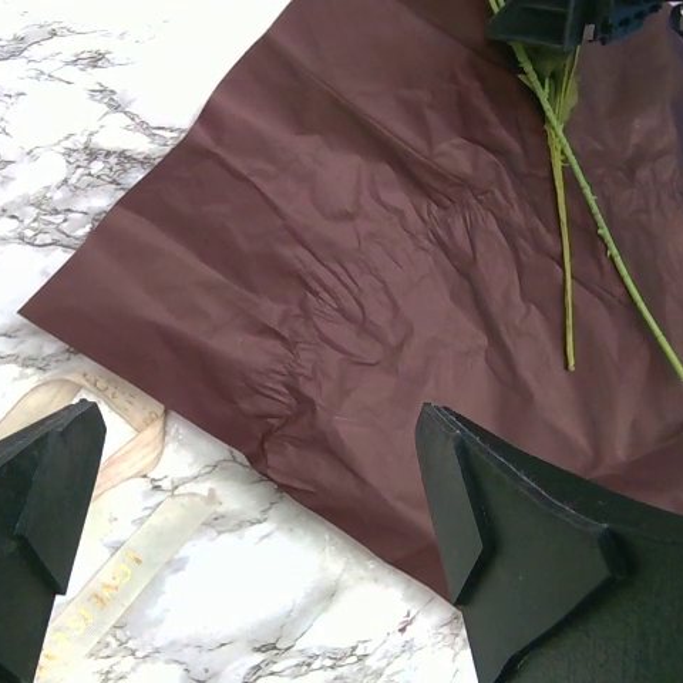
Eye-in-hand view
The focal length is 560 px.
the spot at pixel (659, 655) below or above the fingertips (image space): Below
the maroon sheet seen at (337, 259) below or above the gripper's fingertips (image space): Above
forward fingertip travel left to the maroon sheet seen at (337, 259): 20.5 centimetres
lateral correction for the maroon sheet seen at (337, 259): Right
